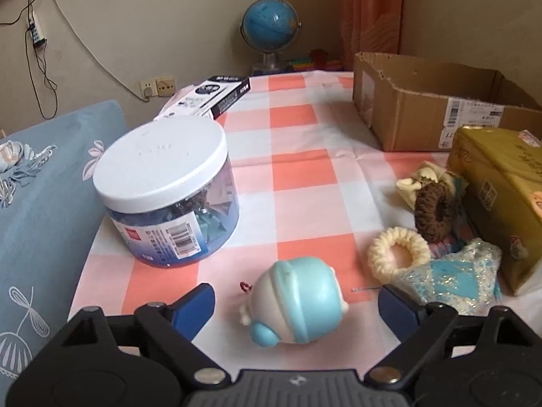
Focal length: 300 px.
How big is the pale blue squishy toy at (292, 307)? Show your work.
Actual size ≈ 4.4 cm
Endpoints: (275, 262), (306, 343)
Apparent size = √((306 − 275)² + (343 − 262)²) = 87 px
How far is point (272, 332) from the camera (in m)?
0.14
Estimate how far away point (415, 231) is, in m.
0.21
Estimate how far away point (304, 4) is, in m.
0.99
